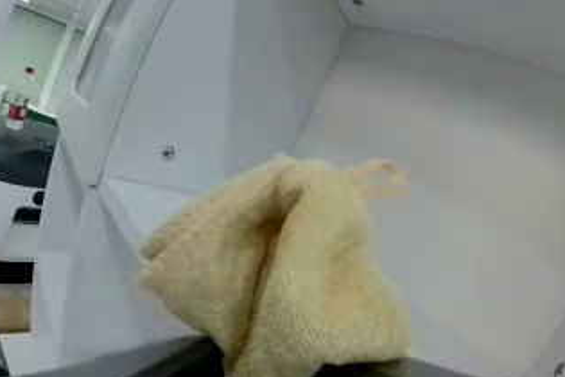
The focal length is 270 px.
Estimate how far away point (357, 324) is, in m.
0.073
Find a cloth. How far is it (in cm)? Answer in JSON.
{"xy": [282, 277], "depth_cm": 7.8}
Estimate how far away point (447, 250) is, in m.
0.253
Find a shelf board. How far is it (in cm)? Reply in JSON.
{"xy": [483, 356], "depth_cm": 21.5}
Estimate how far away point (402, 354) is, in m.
0.073
